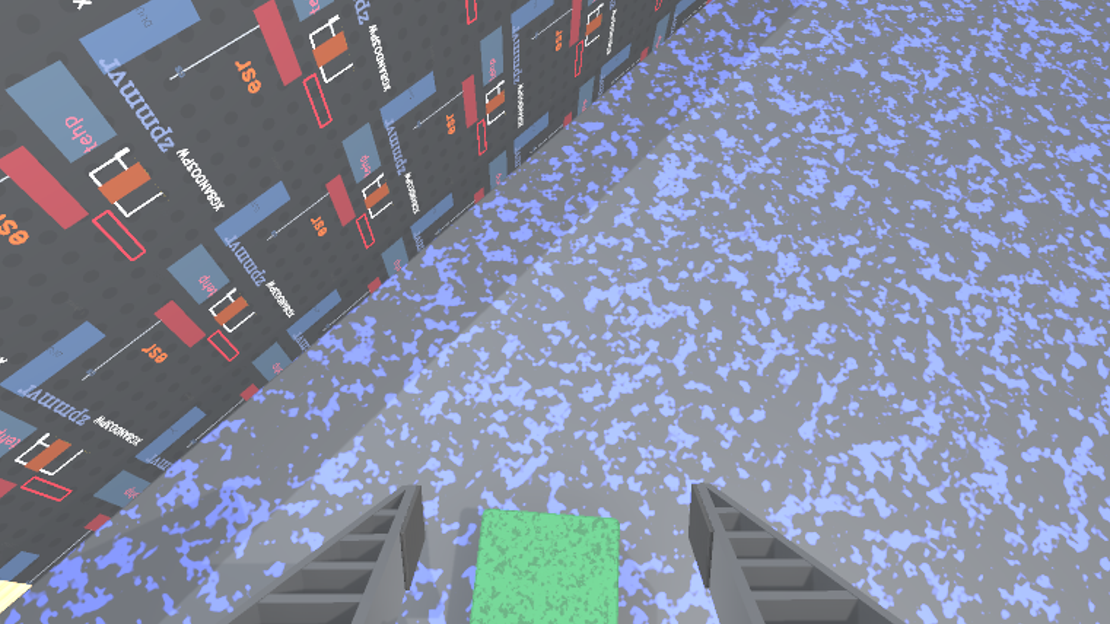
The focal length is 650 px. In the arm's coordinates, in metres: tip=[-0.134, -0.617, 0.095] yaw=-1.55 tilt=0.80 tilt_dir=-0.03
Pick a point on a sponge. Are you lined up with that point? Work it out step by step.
Sponge: at (546, 576)
Spot straight below the gripper: (541, 584)
Error right in the picture ≈ 0.002 m
Error up in the picture ≈ 0.004 m
Picture right, in the arm's axes = (cos(yaw), sin(yaw)) = (cos(-1.55), sin(-1.55)) = (0.021, -1.000)
Picture up, in the arm's axes = (-sin(yaw), cos(yaw)) = (1.000, 0.021)
Move = error right * picture right + error up * picture up = 0.002 * (0.021, -1.000) + 0.004 * (1.000, 0.021) = (0.004, -0.002) m
New position = tip + move = (-0.134, -0.617) + (0.004, -0.002) = (-0.130, -0.619) m
Distance to move = sqrt(0.004^2 + (-0.002)^2) = 0.004 m
Lined up (within 0.02 m)? 0.004 < 0.02, so yes
